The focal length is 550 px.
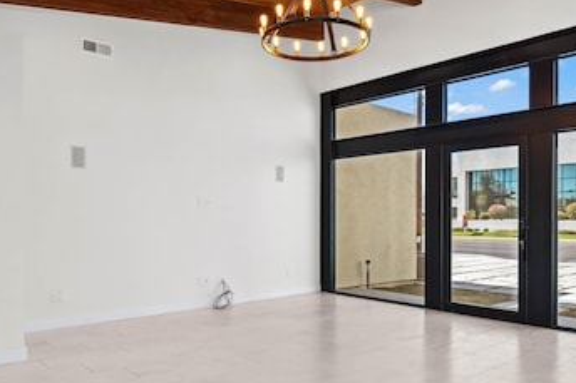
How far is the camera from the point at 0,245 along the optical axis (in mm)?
4765

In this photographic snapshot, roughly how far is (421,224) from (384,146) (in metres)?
1.25

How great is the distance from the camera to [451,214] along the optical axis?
7044 mm

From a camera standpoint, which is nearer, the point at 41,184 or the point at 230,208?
the point at 41,184

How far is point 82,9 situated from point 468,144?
4.81 m

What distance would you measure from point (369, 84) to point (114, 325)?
4801 millimetres

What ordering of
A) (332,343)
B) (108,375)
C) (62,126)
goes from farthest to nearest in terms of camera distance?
(62,126), (332,343), (108,375)

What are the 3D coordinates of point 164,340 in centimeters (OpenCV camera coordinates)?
(-125, 152, 556)

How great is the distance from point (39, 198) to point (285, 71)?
406 centimetres

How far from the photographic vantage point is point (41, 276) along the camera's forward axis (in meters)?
6.14

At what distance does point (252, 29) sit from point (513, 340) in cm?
520

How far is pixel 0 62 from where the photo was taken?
4.82m

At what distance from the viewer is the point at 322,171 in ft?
29.0

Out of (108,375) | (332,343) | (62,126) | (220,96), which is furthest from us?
(220,96)

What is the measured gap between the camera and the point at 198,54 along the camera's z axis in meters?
7.52

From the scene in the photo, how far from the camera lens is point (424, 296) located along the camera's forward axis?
287 inches

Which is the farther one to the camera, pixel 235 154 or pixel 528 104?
pixel 235 154

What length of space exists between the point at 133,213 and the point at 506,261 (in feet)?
14.9

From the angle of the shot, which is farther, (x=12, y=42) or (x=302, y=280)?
(x=302, y=280)

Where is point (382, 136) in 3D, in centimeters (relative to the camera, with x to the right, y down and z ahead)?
(136, -78, 789)

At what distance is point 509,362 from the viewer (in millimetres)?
4587

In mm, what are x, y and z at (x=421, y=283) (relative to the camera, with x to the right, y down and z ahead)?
(1943, 1348, 7882)

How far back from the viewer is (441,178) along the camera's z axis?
7097 millimetres
